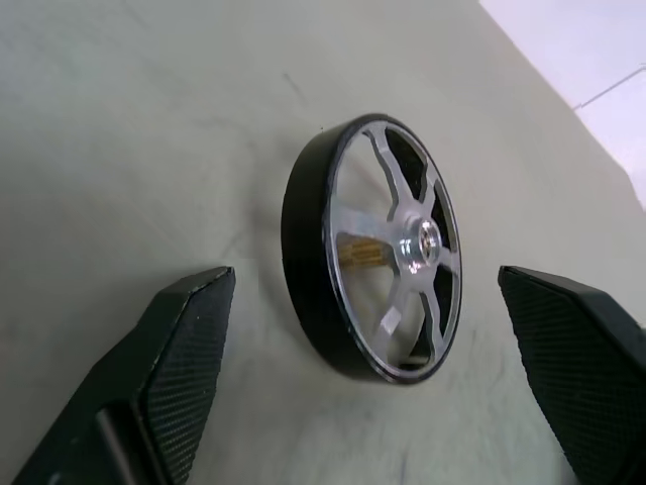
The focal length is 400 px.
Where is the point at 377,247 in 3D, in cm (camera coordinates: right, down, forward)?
(1.8, 0.1, 13.1)

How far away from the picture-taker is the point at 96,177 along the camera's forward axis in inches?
3.87

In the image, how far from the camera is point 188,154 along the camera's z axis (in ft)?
0.390

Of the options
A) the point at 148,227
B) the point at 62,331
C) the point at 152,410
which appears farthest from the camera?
the point at 148,227

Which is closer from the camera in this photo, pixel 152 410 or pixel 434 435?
pixel 152 410

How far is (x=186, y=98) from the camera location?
0.127 meters

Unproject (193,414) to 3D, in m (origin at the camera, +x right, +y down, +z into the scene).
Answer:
(-0.024, 0.031, 0.073)

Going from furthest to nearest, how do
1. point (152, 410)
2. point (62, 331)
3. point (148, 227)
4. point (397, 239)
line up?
point (397, 239) > point (148, 227) > point (62, 331) > point (152, 410)

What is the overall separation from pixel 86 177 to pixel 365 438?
0.352 feet

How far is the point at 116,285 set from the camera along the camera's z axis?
91 millimetres

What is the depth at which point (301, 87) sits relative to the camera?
17.3 cm

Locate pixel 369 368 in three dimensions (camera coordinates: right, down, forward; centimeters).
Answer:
(1.3, 3.5, 11.3)

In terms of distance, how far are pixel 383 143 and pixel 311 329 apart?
0.226ft

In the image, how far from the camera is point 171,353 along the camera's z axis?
2.50 inches

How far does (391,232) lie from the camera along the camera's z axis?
130 mm

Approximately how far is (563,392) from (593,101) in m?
0.867

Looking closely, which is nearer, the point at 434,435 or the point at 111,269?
the point at 111,269

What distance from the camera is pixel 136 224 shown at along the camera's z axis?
10.0 cm

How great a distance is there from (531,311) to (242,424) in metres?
0.073

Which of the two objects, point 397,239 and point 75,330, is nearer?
point 75,330

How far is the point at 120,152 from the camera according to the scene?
4.14 inches

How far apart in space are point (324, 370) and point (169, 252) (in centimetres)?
5.7

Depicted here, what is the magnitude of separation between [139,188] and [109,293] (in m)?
0.030
